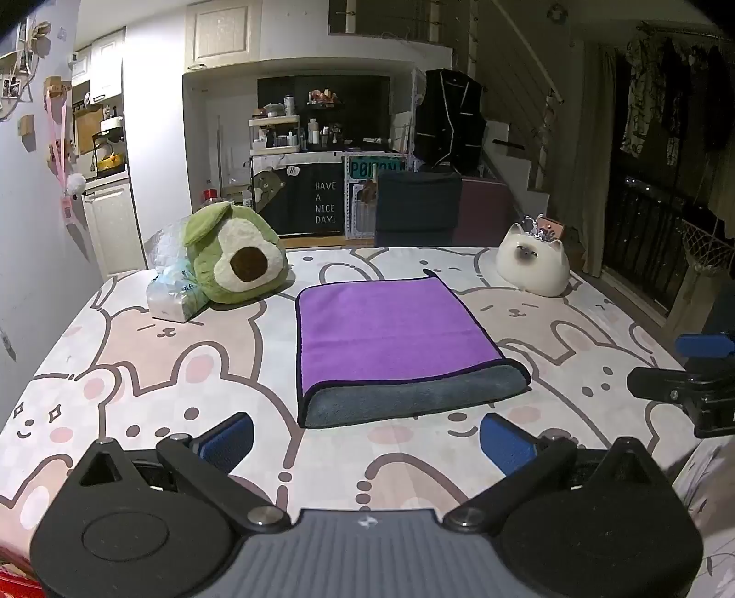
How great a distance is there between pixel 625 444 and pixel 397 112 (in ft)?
8.526

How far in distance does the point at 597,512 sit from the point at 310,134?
237.2cm

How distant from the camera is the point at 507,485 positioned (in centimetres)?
6.8

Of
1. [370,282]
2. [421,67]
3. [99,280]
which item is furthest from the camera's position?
[421,67]

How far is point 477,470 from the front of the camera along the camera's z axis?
0.331 metres

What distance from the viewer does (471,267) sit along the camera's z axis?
763mm

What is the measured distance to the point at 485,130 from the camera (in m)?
1.924

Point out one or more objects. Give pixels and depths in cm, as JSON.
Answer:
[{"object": "purple towel", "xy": [391, 330], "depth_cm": 53.1}, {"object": "white cat-shaped ornament", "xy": [533, 267], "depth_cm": 64.1}, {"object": "dark chair", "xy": [418, 206], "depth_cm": 137.7}, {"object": "green avocado plush", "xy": [234, 255], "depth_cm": 55.7}, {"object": "rabbit-print table cover", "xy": [138, 350], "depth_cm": 47.3}, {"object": "plastic-wrapped pack", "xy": [177, 295], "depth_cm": 51.5}]

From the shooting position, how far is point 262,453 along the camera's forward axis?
343 mm

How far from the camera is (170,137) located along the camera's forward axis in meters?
1.638

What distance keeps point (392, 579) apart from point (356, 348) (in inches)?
17.60

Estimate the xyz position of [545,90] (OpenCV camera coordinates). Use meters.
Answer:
(1.335, -1.826, 1.806)

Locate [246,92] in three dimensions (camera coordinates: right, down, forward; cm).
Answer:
(-87.5, -177.2, 193.3)

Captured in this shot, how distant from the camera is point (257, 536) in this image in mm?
54

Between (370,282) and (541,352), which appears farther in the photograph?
(370,282)

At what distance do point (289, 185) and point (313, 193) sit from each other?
0.571ft

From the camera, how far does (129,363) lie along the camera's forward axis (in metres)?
0.444

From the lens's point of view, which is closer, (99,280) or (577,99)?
(99,280)
